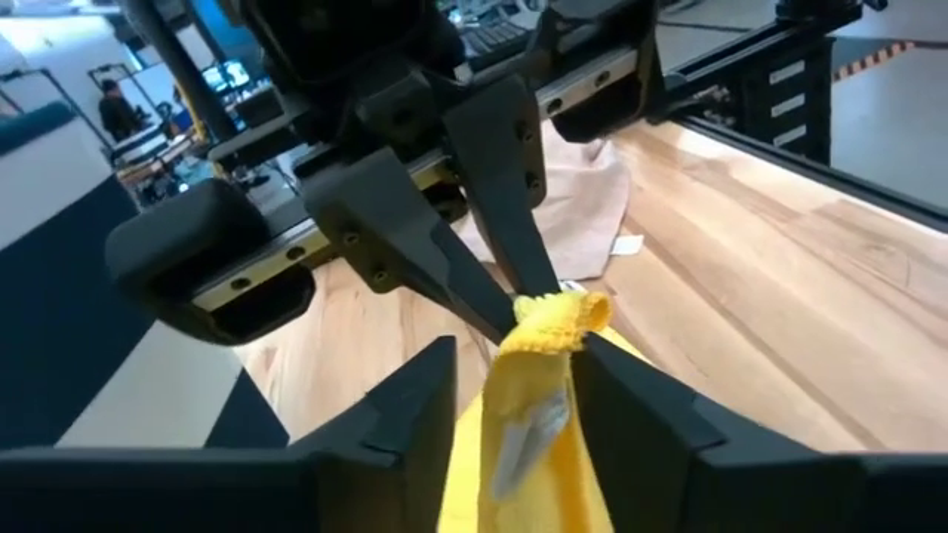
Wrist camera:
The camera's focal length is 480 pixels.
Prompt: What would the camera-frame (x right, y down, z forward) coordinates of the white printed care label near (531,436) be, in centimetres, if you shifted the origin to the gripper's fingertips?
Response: (0.2, 1.9, 0.1)

